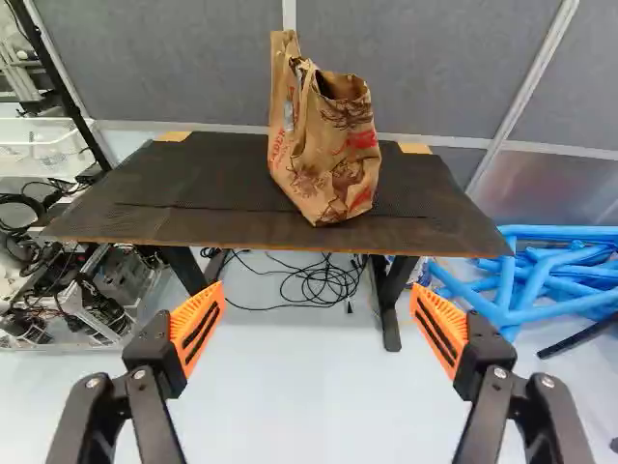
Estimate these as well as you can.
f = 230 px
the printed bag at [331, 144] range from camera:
448 millimeters
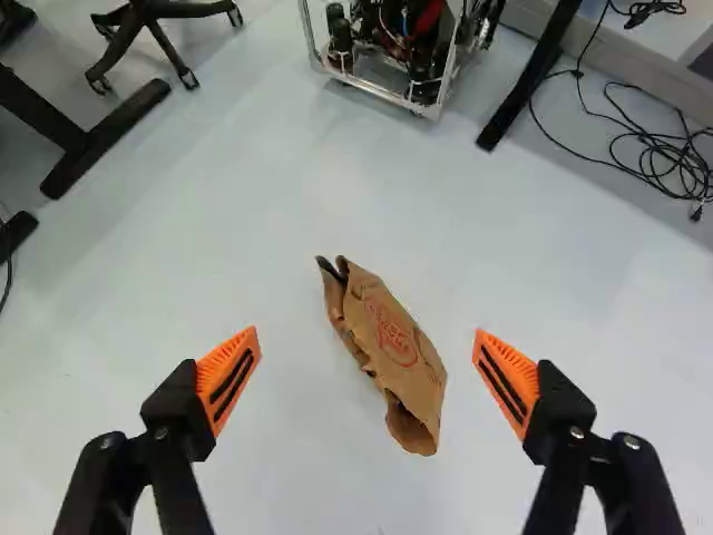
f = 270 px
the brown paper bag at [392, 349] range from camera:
536 millimeters
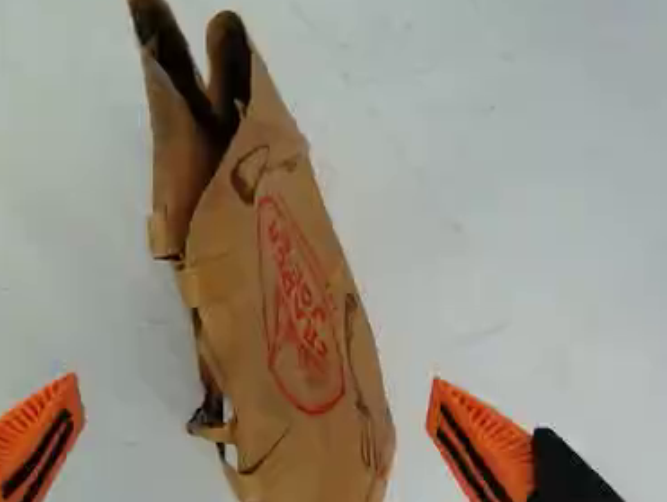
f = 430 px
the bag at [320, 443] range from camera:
288 millimeters
